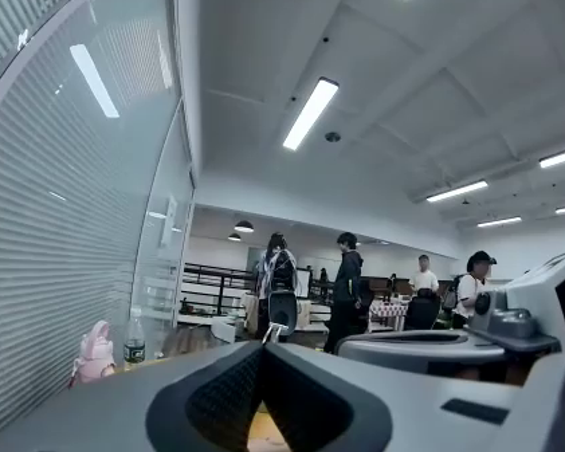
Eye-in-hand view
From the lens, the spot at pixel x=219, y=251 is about 5.12 m away.
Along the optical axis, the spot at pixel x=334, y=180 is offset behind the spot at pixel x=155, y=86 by 3.43 m.
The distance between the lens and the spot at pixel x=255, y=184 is 3.69 m.
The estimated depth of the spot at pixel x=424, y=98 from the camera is 2.44 m.
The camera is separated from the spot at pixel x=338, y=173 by 4.34 m.
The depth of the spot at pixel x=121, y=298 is 0.88 m.
